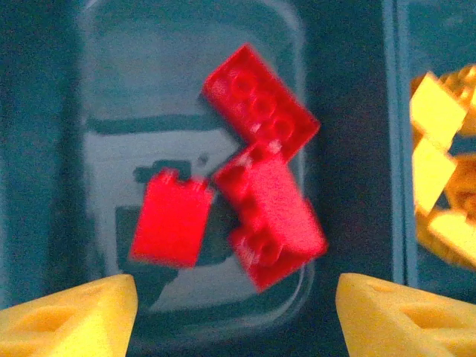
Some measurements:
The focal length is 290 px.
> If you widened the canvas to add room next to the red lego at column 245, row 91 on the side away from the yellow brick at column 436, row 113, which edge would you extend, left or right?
Left.
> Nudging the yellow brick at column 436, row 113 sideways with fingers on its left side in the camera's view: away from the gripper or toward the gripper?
Away from the gripper.
